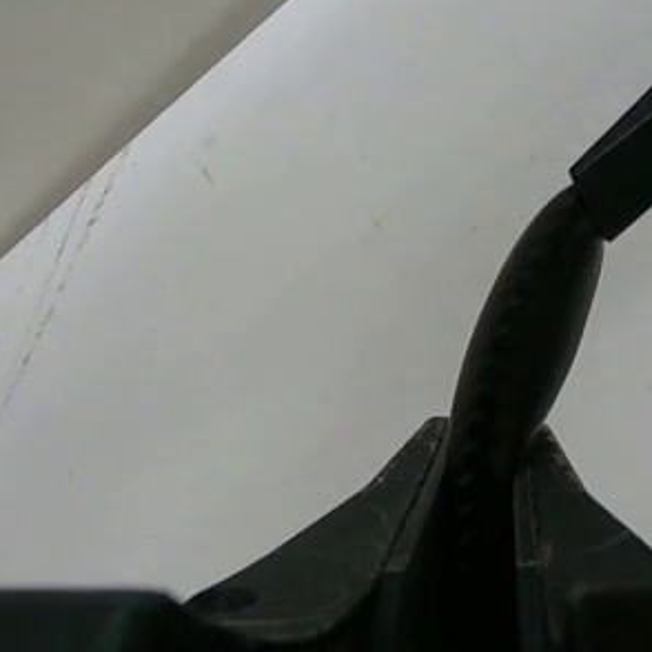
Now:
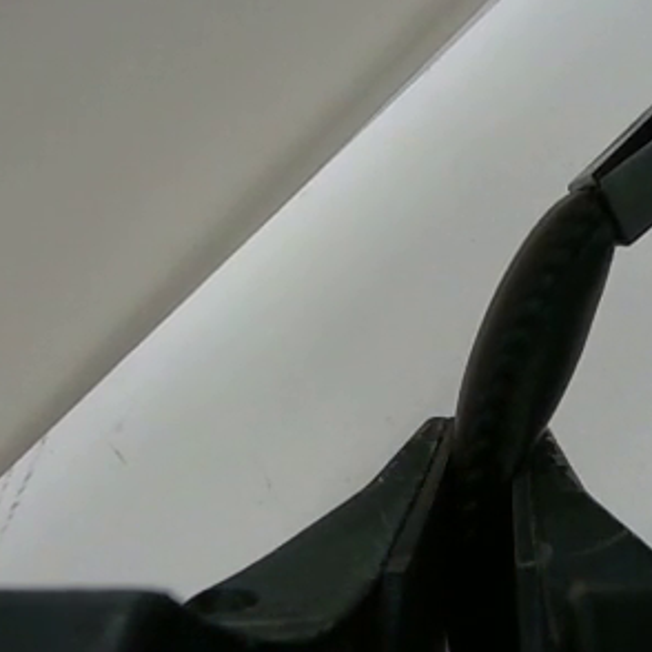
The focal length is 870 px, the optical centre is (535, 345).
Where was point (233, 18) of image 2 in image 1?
out of view
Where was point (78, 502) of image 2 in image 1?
[160, 224]
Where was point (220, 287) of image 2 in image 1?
out of view
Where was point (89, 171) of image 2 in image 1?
out of view
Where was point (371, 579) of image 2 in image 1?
on the gripper
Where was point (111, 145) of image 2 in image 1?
out of view
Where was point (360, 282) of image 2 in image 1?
out of view
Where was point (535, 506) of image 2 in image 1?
on the gripper
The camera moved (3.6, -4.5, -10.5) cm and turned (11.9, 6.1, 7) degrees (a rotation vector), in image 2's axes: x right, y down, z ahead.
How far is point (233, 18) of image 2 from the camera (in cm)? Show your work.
In image 1: out of view, so can't triangulate
Estimated depth ~ 54.2 cm
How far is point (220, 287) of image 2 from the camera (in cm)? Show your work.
In image 1: out of view, so can't triangulate
Estimated depth ~ 63.1 cm
